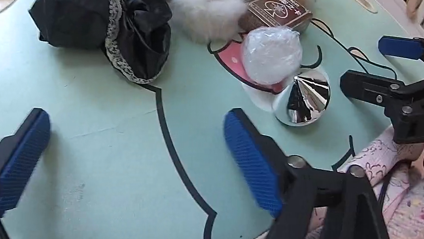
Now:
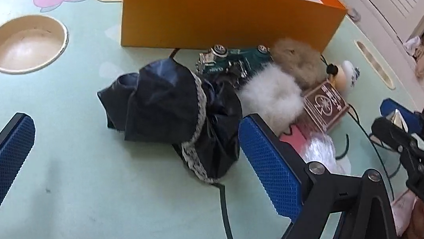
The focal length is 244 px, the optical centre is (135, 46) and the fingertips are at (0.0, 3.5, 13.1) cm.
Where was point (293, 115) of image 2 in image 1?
[232, 13]
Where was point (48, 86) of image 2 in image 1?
[0, 26]
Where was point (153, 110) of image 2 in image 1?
[67, 7]
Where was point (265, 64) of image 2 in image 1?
out of view
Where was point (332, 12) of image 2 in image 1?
out of view
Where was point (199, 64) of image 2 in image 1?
out of view
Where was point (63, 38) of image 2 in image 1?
out of view
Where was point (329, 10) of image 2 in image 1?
out of view
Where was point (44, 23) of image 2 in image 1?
out of view
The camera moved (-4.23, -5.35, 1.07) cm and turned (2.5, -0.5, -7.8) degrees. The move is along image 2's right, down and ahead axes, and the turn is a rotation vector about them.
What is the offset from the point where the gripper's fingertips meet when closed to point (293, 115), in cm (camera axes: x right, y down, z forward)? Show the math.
In image 1: (232, 13)
Lens distortion: too large to triangulate
Estimated depth: about 13.7 cm
Right of the camera: about 10.8 cm
Down from the camera: about 4.7 cm
Offset = (right, down, depth) - fingertips = (10.8, 4.7, 13.7) - (0.0, 3.5, 13.1) = (10.8, 1.2, 0.6) cm
Between the fingers? no
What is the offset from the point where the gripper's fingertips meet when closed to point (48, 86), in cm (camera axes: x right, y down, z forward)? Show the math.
In image 1: (0, 26)
Lens distortion: too large to triangulate
Estimated depth: about 17.1 cm
Right of the camera: about -6.5 cm
Down from the camera: about 3.0 cm
Offset = (right, down, depth) - fingertips = (-6.5, 3.0, 17.1) - (0.0, 3.5, 13.1) = (-6.5, -0.5, 4.0) cm
Between the fingers? no
